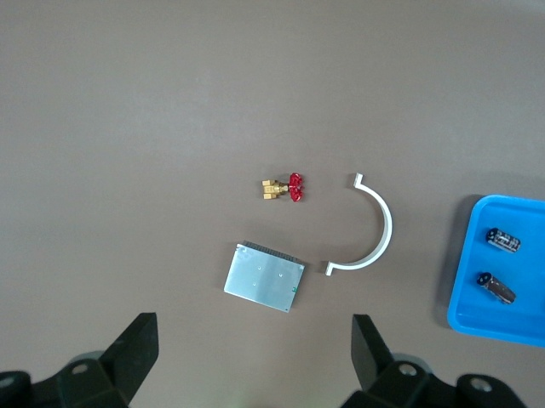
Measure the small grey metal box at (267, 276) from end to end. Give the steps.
True size: about 12.8 cm
Opposite edges: (232, 265), (297, 287)
Size in pixels = sqrt((297 - 232)^2 + (287 - 265)^2) = 69 px
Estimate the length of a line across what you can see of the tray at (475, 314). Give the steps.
True size: about 26.1 cm
Opposite edges: (494, 338), (518, 198)
Size in pixels = sqrt((518 - 494)^2 + (338 - 198)^2) = 142 px
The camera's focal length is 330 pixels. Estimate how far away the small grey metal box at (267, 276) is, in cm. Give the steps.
Distance from the camera = focal length * true size / size in pixels = 330 * 12.8 / 69 = 61.2 cm
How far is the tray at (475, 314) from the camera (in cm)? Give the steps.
Distance from the camera = focal length * true size / size in pixels = 330 * 26.1 / 142 = 60.7 cm
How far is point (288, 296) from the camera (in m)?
0.614
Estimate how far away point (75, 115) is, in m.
0.636
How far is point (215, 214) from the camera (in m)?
0.643
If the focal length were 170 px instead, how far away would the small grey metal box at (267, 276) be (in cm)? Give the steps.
Distance from the camera = focal length * true size / size in pixels = 170 * 12.8 / 69 = 31.5 cm
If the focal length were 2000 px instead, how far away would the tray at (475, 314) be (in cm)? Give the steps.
Distance from the camera = focal length * true size / size in pixels = 2000 * 26.1 / 142 = 367.6 cm
